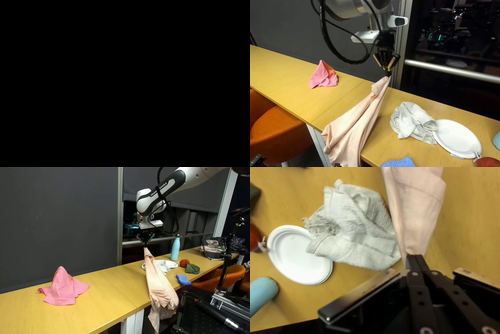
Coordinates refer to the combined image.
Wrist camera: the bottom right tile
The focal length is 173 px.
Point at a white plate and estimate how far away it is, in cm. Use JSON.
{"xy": [295, 258], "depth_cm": 45.2}
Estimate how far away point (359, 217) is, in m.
0.325
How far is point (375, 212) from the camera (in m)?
0.339
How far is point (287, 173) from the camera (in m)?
0.365
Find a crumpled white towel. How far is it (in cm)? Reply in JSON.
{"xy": [355, 229], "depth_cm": 33.8}
